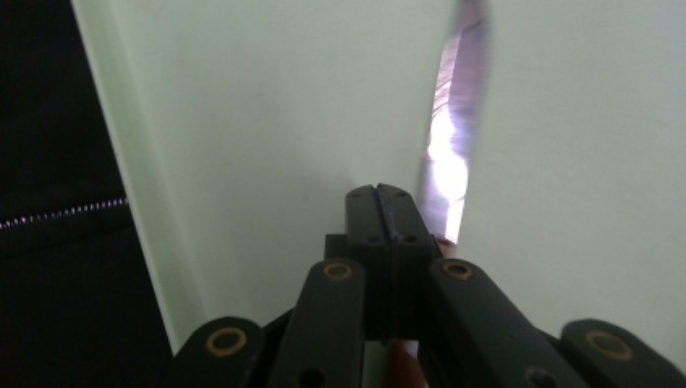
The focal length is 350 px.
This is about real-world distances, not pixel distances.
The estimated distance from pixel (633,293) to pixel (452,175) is 7.5 centimetres.
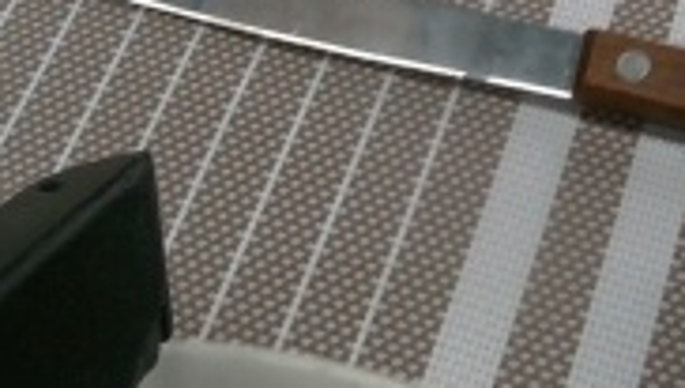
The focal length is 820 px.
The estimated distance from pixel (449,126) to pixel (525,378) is 4.6 centimetres.
